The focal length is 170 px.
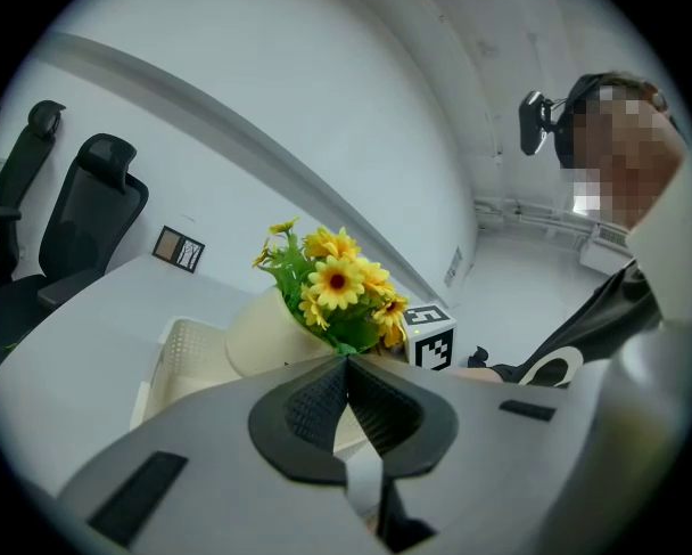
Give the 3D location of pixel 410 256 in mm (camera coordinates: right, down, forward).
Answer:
(552, -176, 1418)

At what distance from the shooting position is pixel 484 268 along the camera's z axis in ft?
7.78

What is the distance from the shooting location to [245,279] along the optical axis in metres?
0.85

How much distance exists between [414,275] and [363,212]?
99.5 cm

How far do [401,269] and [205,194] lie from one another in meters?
1.60

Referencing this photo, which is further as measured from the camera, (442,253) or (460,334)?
(460,334)

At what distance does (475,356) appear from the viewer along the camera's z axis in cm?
187.3

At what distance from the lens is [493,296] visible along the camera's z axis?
213.1 cm

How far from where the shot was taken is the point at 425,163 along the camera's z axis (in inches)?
47.79

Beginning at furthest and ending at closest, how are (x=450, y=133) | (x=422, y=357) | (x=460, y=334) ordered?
(x=460, y=334), (x=450, y=133), (x=422, y=357)

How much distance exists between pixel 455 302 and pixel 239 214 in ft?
9.87

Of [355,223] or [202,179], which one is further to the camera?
[355,223]

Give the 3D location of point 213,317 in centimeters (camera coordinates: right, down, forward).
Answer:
(-51.6, 15.8, 56.5)

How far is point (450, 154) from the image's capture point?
4.625 feet

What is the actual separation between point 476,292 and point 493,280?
1.078 feet

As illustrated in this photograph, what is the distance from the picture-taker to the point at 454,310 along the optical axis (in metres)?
2.48

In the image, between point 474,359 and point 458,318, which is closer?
point 474,359

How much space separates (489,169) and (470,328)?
217.6 cm

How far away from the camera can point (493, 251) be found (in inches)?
91.86

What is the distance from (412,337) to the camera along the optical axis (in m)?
0.15

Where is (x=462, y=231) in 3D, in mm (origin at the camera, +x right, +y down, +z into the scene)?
(1592, -617, 2040)

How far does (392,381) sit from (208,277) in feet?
3.19

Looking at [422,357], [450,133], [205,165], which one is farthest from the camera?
[450,133]
